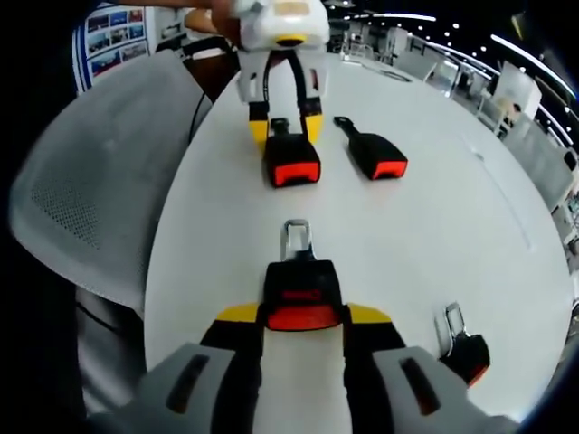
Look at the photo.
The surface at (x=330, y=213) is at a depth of 6.9 inches.
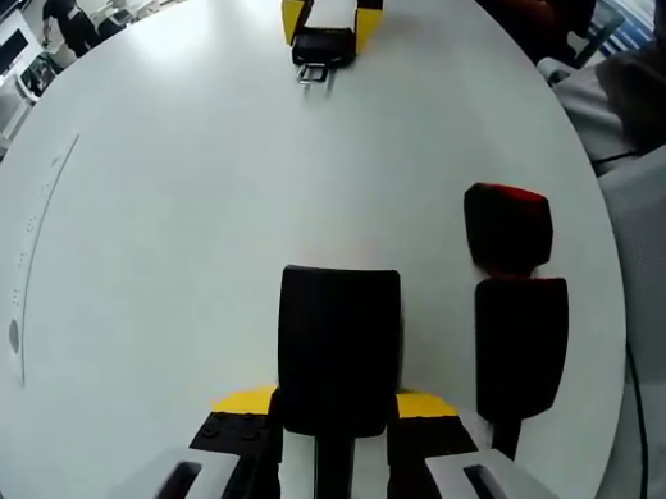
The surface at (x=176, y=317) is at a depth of 5.4 inches.
